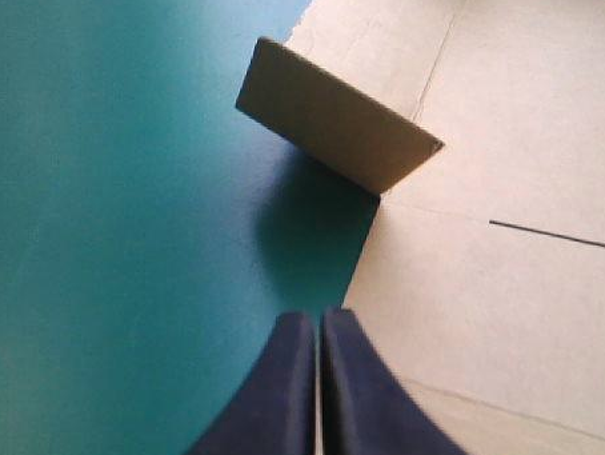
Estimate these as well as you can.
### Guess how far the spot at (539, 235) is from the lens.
34.1 cm.

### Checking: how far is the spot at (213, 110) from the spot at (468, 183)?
17.4 cm.

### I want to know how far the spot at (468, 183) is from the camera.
37.0 cm.

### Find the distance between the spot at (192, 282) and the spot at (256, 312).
3.9 cm.

